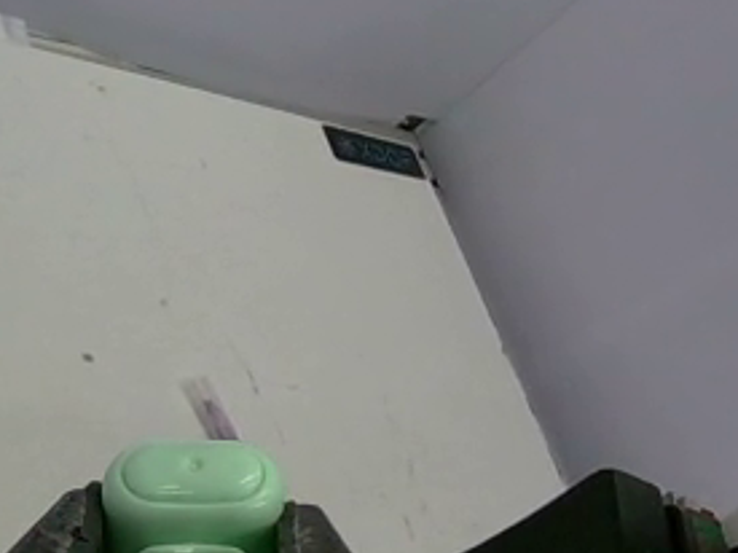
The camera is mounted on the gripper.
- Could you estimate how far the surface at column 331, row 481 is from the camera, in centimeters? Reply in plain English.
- The distance from the camera to the surface at column 331, row 481 is 61.9 cm.
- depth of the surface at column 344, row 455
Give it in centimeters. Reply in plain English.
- Seen from the camera, the surface at column 344, row 455 lies at a depth of 63.9 cm.
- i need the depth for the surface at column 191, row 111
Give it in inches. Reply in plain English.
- The z-distance from the camera to the surface at column 191, row 111 is 28.5 in.
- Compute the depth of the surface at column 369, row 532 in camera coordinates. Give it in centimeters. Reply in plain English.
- The range from the camera to the surface at column 369, row 532 is 61.8 cm.
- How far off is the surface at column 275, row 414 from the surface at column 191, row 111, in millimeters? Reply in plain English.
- Going straight from the surface at column 191, row 111 to the surface at column 275, row 414 covers 231 mm.
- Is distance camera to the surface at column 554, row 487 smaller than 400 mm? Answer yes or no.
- no
